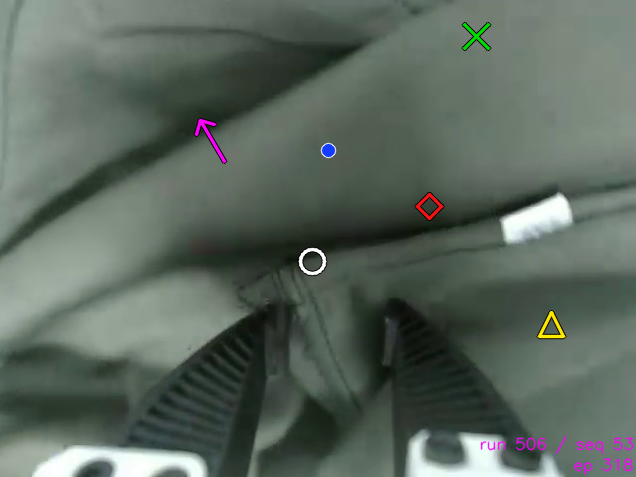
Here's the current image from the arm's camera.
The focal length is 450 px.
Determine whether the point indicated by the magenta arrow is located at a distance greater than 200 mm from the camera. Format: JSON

{"result": false}

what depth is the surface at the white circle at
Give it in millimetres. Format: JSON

{"result_mm": 122}

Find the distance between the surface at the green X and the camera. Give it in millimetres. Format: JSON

{"result_mm": 103}

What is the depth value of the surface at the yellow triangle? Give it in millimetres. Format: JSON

{"result_mm": 122}

